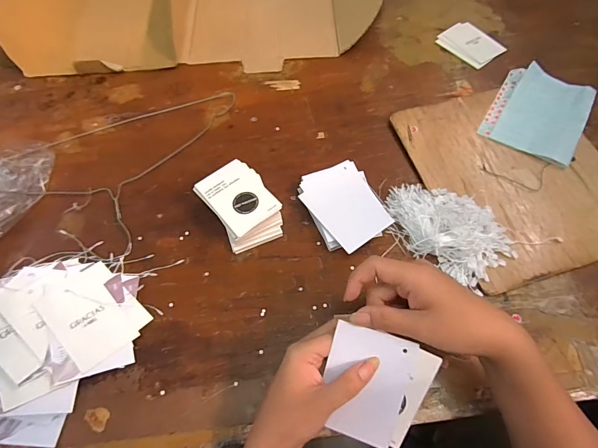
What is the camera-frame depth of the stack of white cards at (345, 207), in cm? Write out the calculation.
Edges: (310, 173), (359, 249)
True size across the view ~ 11.3 cm
Apparent size = sqrt((359 - 310)**2 + (249 - 173)**2) = 90 px
Focal length ~ 360 px
Depth = focal length * true size / apparent size = 360 * 11.3 / 90 = 45.2 cm
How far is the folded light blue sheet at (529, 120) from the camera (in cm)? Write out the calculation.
Edges: (496, 93), (583, 131)
True size across the view ~ 13.8 cm
Apparent size = sqrt((583 - 496)**2 + (131 - 93)**2) = 95 px
Depth = focal length * true size / apparent size = 360 * 13.8 / 95 = 52.3 cm
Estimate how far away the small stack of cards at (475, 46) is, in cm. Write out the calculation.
Edges: (436, 38), (505, 52)
True size across the view ~ 11.8 cm
Apparent size = sqrt((505 - 436)**2 + (52 - 38)**2) = 70 px
Depth = focal length * true size / apparent size = 360 * 11.8 / 70 = 60.7 cm
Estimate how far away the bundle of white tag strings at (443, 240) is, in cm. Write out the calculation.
Edges: (387, 194), (504, 264)
True size across the view ~ 16.6 cm
Apparent size = sqrt((504 - 387)**2 + (264 - 194)**2) = 136 px
Depth = focal length * true size / apparent size = 360 * 16.6 / 136 = 43.9 cm
